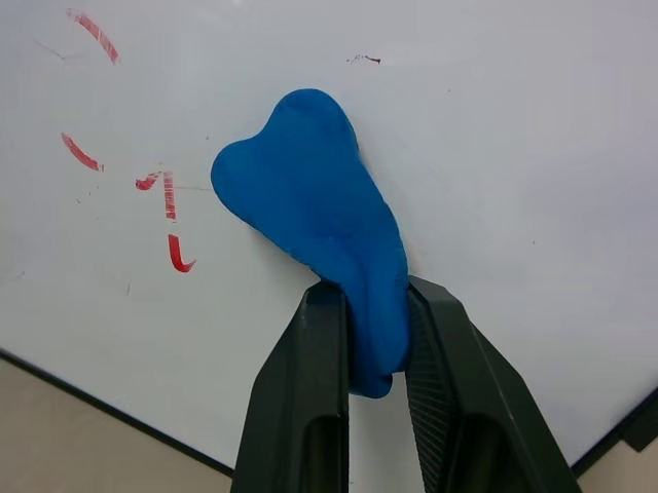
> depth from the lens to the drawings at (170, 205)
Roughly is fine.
12 cm
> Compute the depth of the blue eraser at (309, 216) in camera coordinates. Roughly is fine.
9 cm
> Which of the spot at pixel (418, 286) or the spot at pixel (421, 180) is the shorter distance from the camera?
the spot at pixel (418, 286)
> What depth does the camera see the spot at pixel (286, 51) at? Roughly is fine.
10 cm
